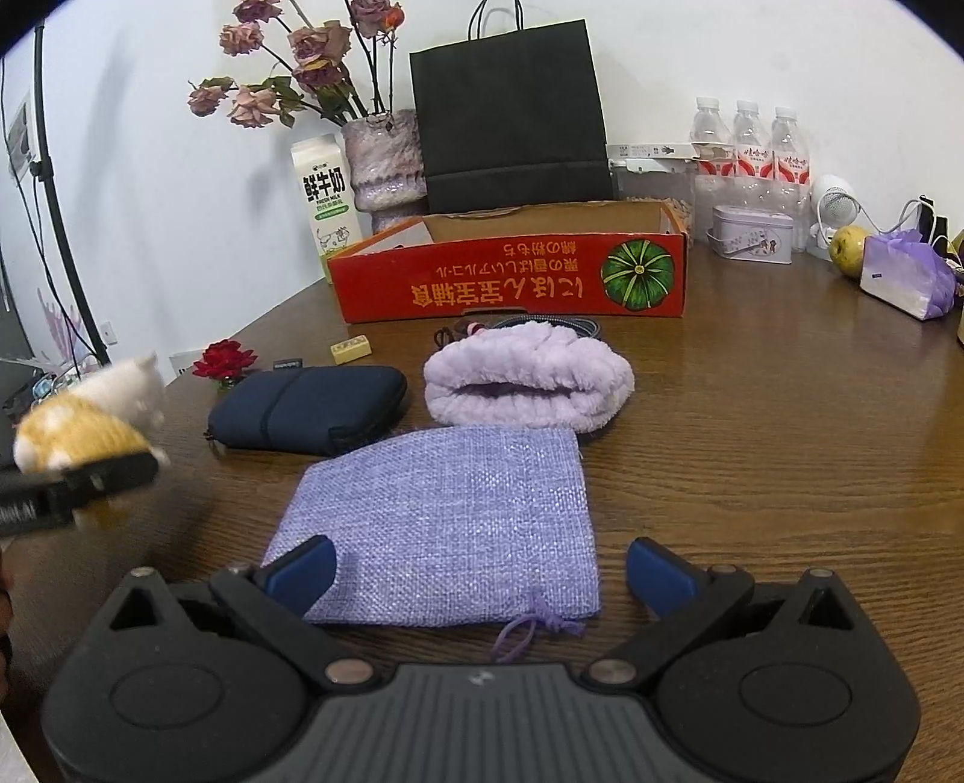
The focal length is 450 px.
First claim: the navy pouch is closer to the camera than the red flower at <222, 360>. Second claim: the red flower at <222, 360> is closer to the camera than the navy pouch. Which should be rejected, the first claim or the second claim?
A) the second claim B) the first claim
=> A
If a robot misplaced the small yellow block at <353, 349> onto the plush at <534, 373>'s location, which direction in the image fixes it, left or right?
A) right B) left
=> B
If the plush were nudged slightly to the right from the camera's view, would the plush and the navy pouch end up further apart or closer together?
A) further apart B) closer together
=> A
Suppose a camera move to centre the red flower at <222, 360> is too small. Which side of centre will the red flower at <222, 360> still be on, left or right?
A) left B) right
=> A
